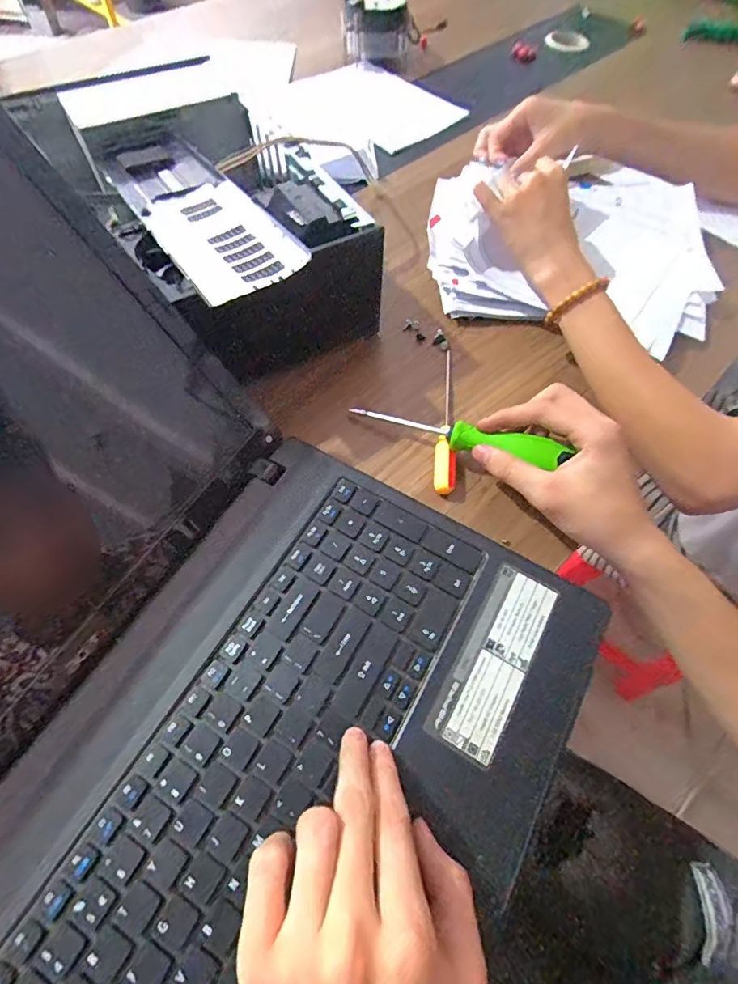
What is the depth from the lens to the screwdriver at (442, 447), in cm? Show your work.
Opposite edges: (445, 349), (445, 497)
True span across the line of sight ≈ 12.1 cm
Apparent span = 497 - 349 = 148 px
Focal length ≈ 470 px
Depth = focal length · true span / apparent span = 470 · 12.1 / 148 = 38.4 cm
